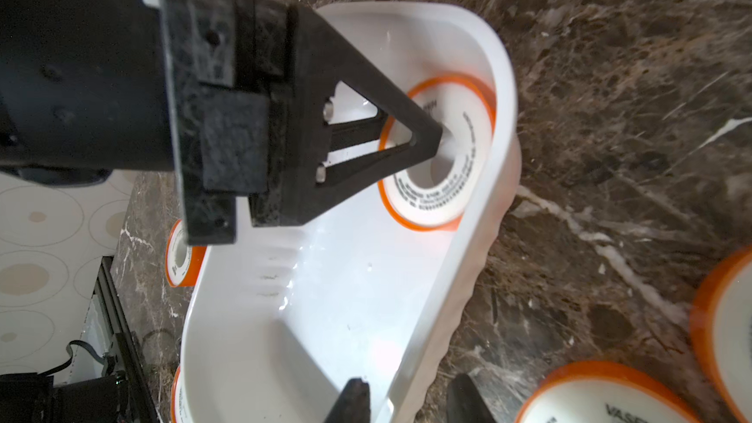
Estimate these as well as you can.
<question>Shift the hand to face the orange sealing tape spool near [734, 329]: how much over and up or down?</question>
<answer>right: 9.9 centimetres, then up: 2.1 centimetres</answer>
